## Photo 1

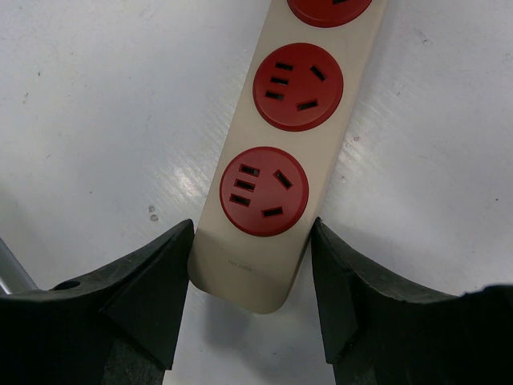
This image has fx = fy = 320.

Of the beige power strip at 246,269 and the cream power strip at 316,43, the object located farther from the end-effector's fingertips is the cream power strip.
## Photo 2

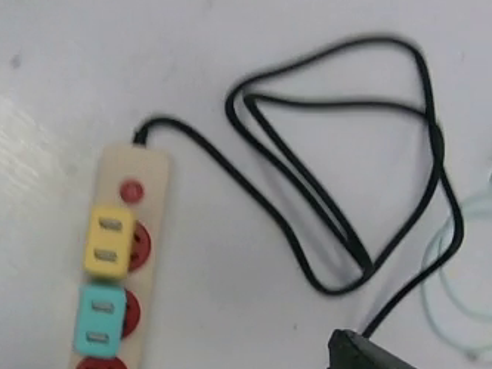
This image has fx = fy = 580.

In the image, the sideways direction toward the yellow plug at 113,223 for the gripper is left.
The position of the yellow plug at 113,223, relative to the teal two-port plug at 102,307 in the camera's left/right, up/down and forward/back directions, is 0.2 inches right, 1.9 inches up and 0.0 inches forward.
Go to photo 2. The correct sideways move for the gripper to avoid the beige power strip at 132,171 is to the right.
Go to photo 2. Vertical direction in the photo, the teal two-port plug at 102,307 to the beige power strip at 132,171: up.
